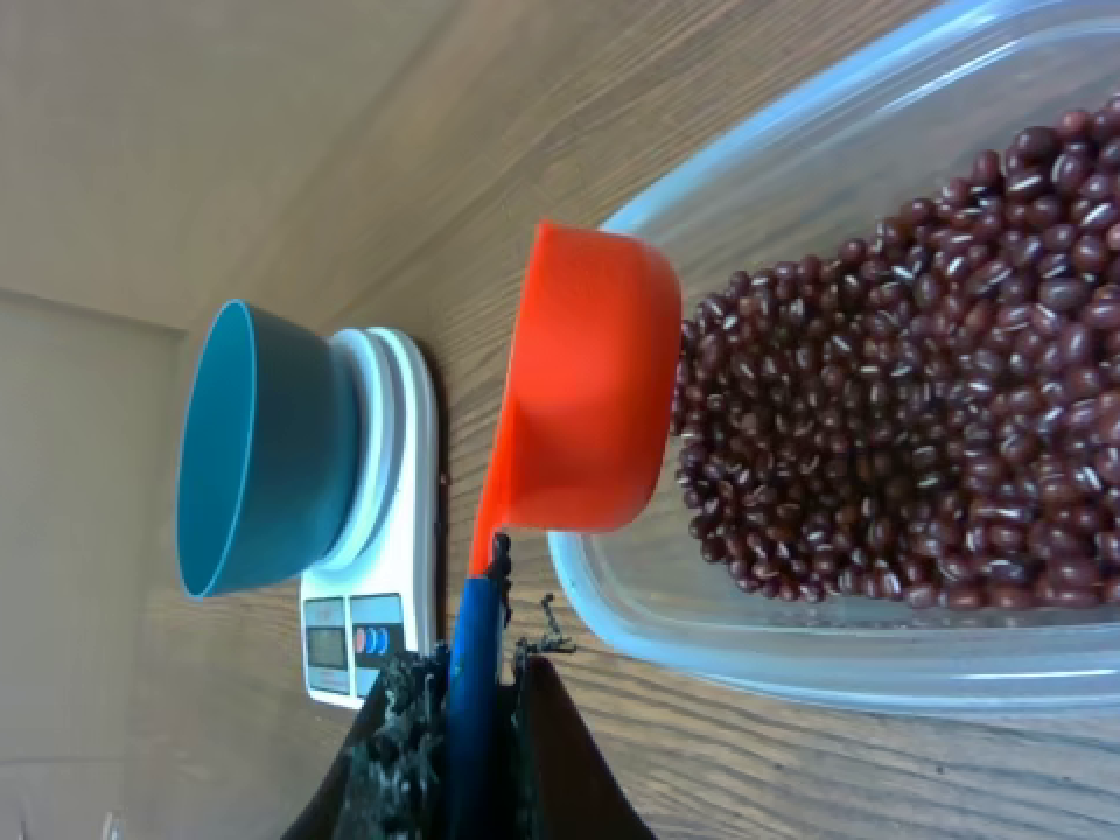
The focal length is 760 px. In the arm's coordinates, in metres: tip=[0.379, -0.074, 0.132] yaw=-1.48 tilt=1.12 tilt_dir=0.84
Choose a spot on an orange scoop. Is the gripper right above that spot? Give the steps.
Orange scoop: pixel (586, 400)
Going straight down, the gripper lands at: (826, 682)
Gap right in the picture ≈ -0.012 m
Gap up in the picture ≈ 0.047 m
Picture right, in the arm's axes = (cos(yaw), sin(yaw)) = (cos(-1.48), sin(-1.48)) = (0.091, -0.996)
Picture up, in the arm's axes = (-sin(yaw), cos(yaw)) = (0.996, 0.091)
Move = gap right * picture right + gap up * picture up = -0.012 * (0.091, -0.996) + 0.047 * (0.996, 0.091) = (0.046, 0.016) m
Goal = tip + move = (0.379, -0.074) + (0.046, 0.016) = (0.425, -0.058) m
Length of the move = sqrt(0.046^2 + 0.016^2) = 0.049 m
Lined up (within 0.02 m)? 0.049 >= 0.02, so no
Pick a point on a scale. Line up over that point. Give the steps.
Scale: pixel (369, 584)
Going straight down, the gripper lands at: (826, 682)
Gap right in the picture ≈ -0.300 m
Gap up in the picture ≈ 0.037 m
Picture right, in the arm's axes = (cos(yaw), sin(yaw)) = (cos(-1.48), sin(-1.48)) = (0.091, -0.996)
Picture up, in the arm's axes = (-sin(yaw), cos(yaw)) = (0.996, 0.091)
Move = gap right * picture right + gap up * picture up = -0.300 * (0.091, -0.996) + 0.037 * (0.996, 0.091) = (0.010, 0.302) m
Goal = tip + move = (0.379, -0.074) + (0.010, 0.302) = (0.389, 0.228) m
Length of the move = sqrt(0.010^2 + 0.302^2) = 0.302 m
Lined up already (within 0.02 m)? 0.302 >= 0.02, so no
